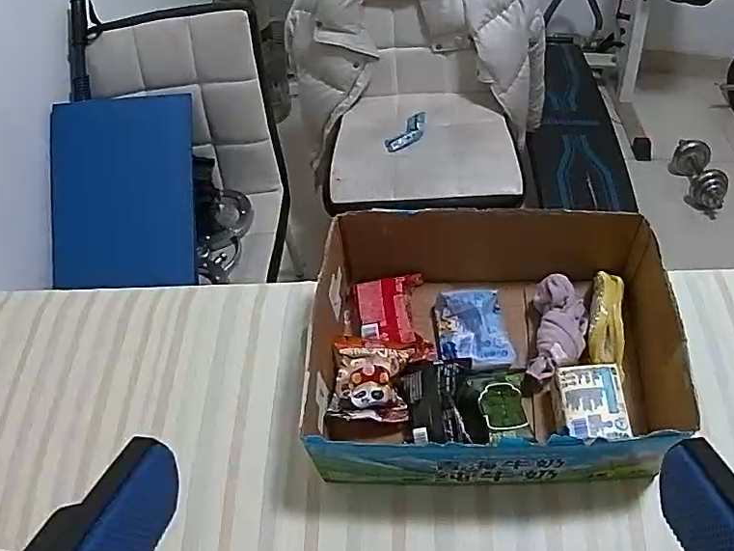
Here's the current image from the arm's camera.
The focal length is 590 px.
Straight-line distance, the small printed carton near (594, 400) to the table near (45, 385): 591mm.
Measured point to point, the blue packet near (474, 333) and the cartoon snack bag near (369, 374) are 112mm apart.
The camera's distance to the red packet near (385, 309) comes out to 582mm.
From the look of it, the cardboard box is 500mm from the camera.
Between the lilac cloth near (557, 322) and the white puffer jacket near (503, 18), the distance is 902mm.
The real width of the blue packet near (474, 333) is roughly 69mm.
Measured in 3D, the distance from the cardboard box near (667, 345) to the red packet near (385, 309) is 273mm.
